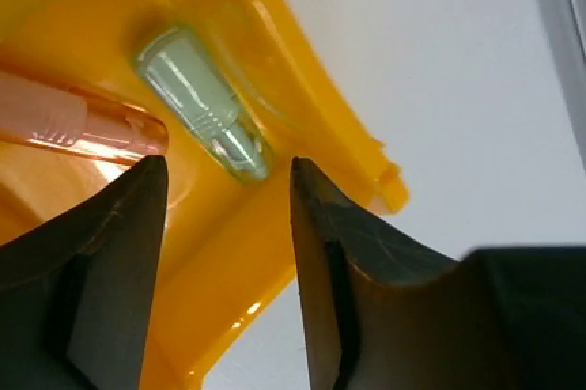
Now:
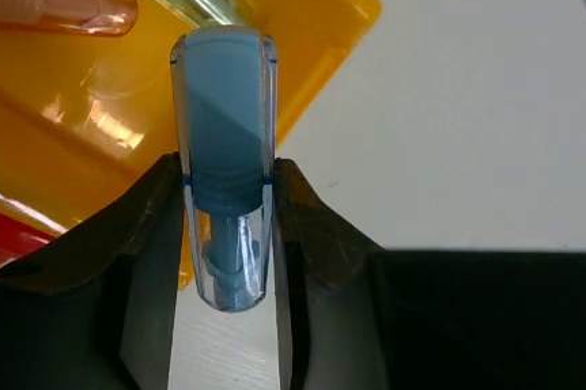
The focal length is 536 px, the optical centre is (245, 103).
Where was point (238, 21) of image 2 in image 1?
[261, 164]
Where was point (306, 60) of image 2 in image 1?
hidden
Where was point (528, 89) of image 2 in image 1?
hidden
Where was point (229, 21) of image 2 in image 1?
[252, 163]
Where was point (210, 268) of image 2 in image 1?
moved
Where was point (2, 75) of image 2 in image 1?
[23, 184]
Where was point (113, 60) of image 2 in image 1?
hidden
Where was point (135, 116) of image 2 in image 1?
hidden
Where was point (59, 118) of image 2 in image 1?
hidden
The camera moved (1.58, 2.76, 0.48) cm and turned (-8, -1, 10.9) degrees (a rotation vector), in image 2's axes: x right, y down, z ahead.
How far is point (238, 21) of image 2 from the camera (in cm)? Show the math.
Same point in image 1: (261, 164)
Lens distortion: small
Without the rotation = (261, 164) rotated by (8, 1, -10.9) degrees = (274, 84)
Shift in y = 84 − 21 = 63 px
Pixels from centre = 84 − 103 = -19 px
Depth = (focal length × move down − pixels from centre × move ahead) / shift = (536 × 2.76 − (-19) × 0.48) / 63 = (1479.36 − (-9.12)) / 63 = 1488.48 / 63 = 23.6 cm
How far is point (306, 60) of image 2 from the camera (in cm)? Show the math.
Same point in image 1: hidden, so can't triangulate
Depth by eye ≈ 22.3 cm
